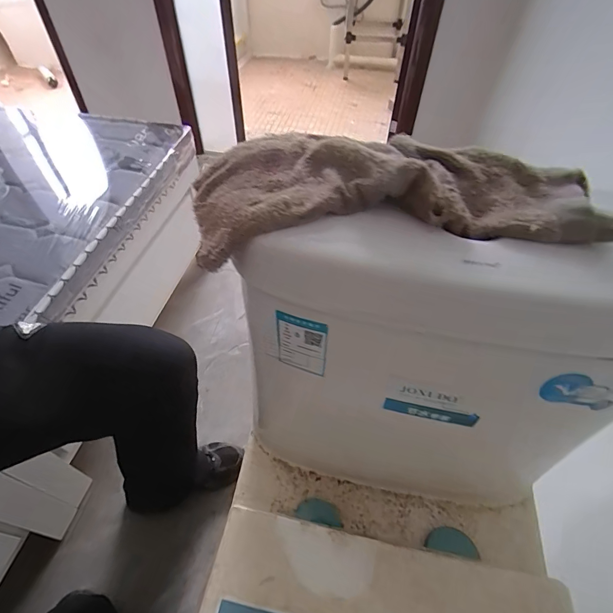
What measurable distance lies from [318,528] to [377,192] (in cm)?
34.9

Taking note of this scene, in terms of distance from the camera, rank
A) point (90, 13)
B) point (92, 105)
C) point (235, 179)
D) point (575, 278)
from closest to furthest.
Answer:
point (575, 278)
point (235, 179)
point (90, 13)
point (92, 105)

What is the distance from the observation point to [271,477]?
463 mm

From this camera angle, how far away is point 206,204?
0.28 metres

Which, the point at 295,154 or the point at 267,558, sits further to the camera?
the point at 267,558

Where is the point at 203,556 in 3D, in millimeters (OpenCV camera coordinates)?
(-218, 529, 737)

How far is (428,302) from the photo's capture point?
24.4 centimetres

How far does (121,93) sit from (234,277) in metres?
1.05

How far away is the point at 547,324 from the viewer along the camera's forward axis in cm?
23.7

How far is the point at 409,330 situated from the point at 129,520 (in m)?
0.83

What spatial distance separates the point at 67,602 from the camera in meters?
0.62

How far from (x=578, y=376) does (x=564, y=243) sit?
0.10 m

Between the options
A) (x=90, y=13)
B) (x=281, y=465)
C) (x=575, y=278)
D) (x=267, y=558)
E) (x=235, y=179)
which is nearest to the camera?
(x=575, y=278)

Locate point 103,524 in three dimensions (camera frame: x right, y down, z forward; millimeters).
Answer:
(-445, 479, 765)

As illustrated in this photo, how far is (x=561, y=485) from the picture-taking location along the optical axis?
0.57 meters

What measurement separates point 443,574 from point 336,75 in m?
2.77

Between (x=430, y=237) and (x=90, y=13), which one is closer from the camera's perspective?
(x=430, y=237)

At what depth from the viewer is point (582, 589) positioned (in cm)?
53.1

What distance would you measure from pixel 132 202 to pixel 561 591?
92.6cm

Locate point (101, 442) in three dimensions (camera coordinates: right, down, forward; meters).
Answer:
(-0.481, 0.321, 0.830)

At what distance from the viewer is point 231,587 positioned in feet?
1.13

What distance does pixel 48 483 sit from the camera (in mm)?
695

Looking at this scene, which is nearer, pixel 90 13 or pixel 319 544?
pixel 319 544
